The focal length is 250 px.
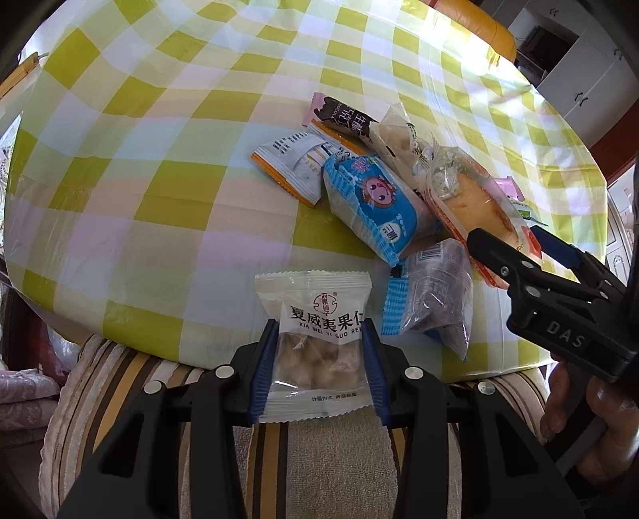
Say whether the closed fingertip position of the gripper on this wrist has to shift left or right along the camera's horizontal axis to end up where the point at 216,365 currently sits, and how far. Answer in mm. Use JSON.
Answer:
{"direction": "left", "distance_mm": 57}

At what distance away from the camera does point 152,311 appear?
118 millimetres

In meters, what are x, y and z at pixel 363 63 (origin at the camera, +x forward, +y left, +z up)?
(0.287, -0.068, 0.320)

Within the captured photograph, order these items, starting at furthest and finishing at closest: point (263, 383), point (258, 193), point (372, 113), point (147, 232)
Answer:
point (372, 113) > point (258, 193) > point (147, 232) > point (263, 383)

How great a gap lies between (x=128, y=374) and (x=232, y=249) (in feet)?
0.34

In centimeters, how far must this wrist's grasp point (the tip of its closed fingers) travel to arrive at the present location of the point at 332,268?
4.3

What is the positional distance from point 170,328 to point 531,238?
0.801ft

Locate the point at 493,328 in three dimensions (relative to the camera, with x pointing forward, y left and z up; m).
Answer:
(0.177, -0.155, -0.056)

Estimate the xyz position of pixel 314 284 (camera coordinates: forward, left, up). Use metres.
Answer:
(0.127, 0.003, -0.010)

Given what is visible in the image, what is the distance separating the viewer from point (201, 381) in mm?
70

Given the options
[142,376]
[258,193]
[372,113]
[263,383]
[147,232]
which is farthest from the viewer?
[372,113]

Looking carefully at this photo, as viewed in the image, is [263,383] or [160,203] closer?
[263,383]

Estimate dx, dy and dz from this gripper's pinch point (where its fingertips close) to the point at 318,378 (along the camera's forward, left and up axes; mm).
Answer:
(-20, 1, -20)

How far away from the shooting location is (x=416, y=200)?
5.79 inches

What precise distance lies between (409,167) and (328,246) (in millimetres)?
100

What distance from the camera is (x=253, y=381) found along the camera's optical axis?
0.247ft

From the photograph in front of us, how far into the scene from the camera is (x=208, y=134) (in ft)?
0.56

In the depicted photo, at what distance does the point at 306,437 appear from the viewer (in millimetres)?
95

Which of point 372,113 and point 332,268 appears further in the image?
point 372,113

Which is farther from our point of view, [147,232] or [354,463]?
[147,232]

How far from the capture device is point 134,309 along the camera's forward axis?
0.11 m

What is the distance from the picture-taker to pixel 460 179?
13.9 cm

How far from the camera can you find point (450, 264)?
131 millimetres

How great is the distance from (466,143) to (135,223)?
15.81 inches

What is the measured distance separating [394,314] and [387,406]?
0.213 ft

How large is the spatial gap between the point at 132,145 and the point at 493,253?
0.28 m

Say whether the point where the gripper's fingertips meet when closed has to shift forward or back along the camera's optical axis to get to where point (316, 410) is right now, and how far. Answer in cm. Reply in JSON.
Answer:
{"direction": "back", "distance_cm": 2.9}
